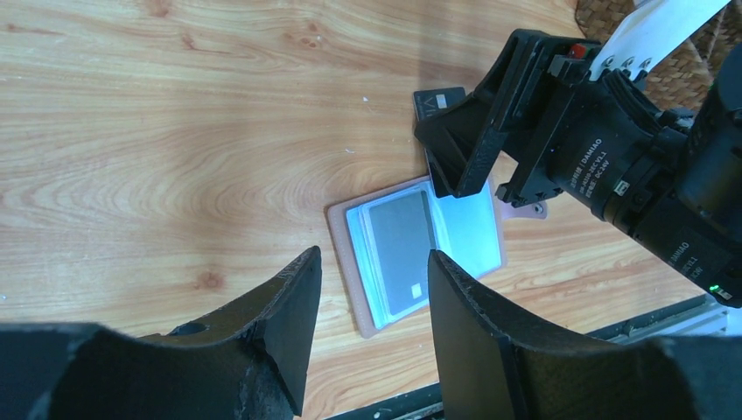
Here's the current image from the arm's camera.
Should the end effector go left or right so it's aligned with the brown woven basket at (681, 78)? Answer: Right, I think.
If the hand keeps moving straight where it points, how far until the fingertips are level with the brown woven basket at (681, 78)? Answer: Something like 0.269 m.
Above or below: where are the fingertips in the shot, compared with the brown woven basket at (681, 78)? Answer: The fingertips appear below the brown woven basket at (681, 78) in the shot.
